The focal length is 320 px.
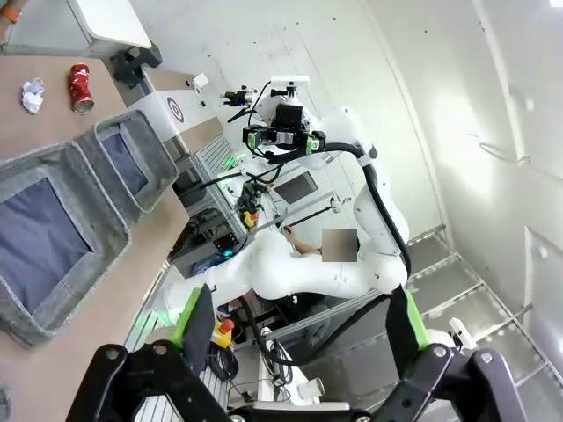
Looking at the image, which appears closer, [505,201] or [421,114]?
[505,201]

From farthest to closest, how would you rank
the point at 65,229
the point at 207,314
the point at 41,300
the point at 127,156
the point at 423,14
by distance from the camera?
the point at 423,14 > the point at 127,156 > the point at 65,229 > the point at 41,300 > the point at 207,314

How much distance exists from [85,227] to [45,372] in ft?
1.025

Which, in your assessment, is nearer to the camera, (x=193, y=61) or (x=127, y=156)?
(x=127, y=156)

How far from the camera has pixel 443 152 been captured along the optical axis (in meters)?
2.615

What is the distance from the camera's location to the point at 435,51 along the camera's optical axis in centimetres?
207.0

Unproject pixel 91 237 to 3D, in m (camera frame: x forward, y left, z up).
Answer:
(0.578, 0.378, -0.041)

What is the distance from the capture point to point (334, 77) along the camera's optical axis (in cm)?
269.9

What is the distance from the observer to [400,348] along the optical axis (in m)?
0.119

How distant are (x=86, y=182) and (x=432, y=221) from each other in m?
3.484

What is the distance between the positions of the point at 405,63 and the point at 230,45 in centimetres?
159.4

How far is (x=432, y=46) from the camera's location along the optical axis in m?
2.059

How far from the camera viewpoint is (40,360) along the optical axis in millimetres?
352

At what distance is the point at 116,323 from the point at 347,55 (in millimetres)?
2846

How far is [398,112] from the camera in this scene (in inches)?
112.29

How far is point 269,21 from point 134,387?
2.973 meters

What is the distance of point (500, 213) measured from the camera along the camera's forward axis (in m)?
2.102

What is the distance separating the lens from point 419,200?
125.71 inches

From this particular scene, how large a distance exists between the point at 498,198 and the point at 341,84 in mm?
1691

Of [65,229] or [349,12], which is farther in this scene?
[349,12]

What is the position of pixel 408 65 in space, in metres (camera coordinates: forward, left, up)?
(2.504, -1.206, 1.384)

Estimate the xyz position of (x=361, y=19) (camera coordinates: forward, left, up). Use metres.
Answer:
(2.506, -0.794, 1.844)

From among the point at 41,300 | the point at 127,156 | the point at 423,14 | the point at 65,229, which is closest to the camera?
the point at 41,300
